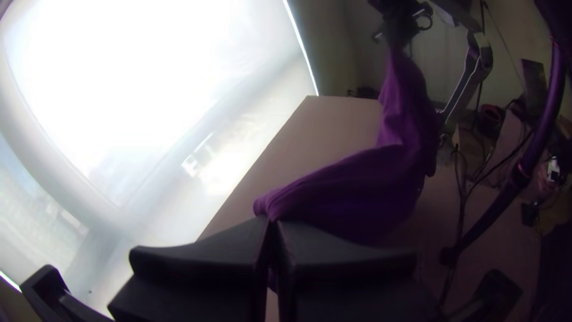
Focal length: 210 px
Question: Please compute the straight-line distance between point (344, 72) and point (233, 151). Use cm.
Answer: Approximately 131.9 cm.

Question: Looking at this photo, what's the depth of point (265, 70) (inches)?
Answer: That's 37.4 in.

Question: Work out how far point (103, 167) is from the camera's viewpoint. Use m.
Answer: 0.501 m from the camera.

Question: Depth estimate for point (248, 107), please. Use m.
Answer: Roughly 0.923 m.

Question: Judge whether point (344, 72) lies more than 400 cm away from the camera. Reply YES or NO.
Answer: NO

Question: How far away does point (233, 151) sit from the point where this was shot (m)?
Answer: Maybe 0.912 m.

